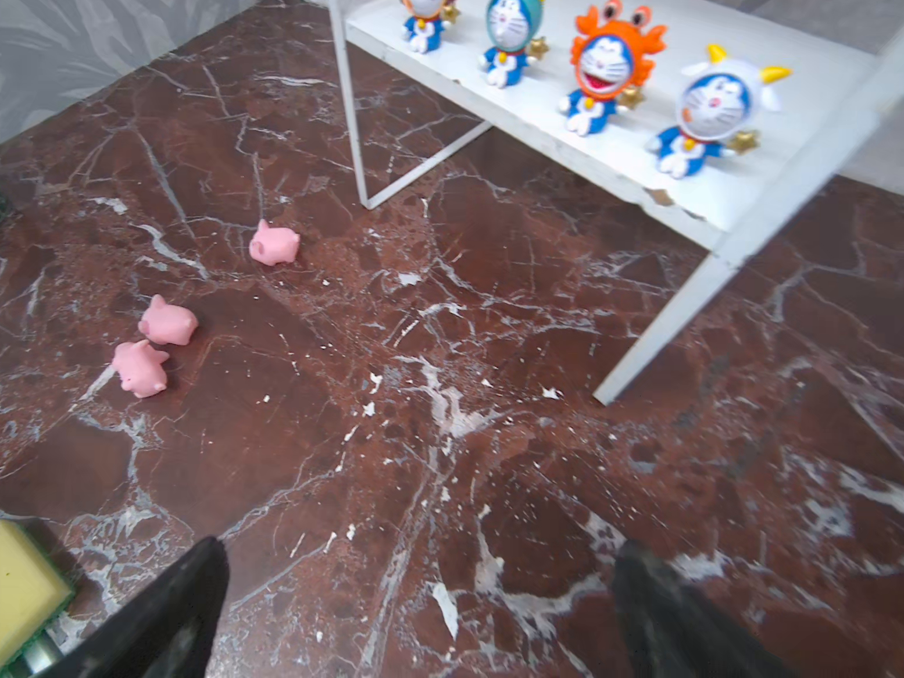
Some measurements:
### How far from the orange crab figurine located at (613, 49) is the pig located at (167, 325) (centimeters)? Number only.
34.8

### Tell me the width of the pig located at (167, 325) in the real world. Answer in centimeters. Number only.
4.2

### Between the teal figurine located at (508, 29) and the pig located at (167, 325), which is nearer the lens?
teal figurine

